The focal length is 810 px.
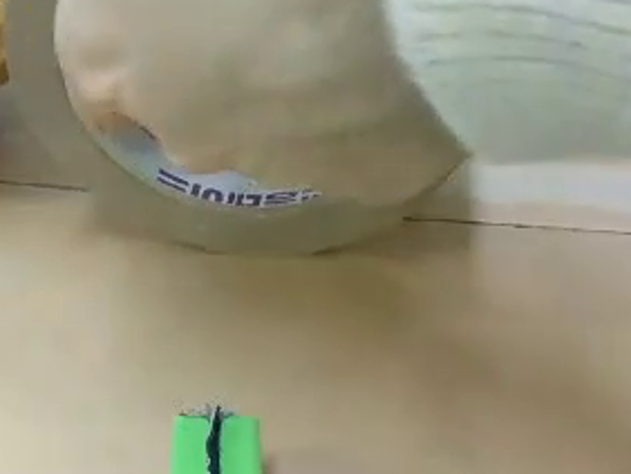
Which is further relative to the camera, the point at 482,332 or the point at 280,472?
the point at 482,332

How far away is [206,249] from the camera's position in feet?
0.693

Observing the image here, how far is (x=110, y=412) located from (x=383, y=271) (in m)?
0.075

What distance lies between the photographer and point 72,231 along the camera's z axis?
0.220m

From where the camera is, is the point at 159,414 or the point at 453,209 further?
the point at 453,209

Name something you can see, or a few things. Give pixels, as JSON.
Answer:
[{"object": "tape roll", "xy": [227, 186]}]

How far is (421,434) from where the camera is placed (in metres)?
0.168

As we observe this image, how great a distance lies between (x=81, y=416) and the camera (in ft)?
0.574

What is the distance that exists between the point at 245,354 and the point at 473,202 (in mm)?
76

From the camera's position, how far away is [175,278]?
205 mm

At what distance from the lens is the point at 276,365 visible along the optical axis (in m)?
0.184

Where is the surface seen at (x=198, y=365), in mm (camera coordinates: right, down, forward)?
(-27, 30, 185)

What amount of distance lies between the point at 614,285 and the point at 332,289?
7.1 centimetres

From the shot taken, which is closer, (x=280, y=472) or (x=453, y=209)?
(x=280, y=472)

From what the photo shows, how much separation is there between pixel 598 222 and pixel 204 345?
10.8cm

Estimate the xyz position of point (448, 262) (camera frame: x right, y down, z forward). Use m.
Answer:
(0.034, 0.006, 0.203)

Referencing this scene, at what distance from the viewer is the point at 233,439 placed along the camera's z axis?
5.47 inches

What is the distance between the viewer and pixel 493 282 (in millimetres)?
198
